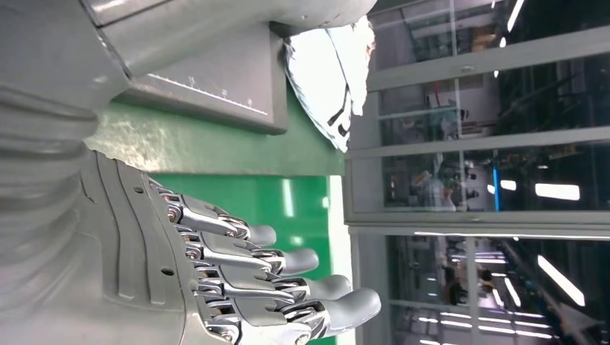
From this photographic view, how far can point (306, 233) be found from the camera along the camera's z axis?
617mm

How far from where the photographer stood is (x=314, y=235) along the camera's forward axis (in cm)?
65.3
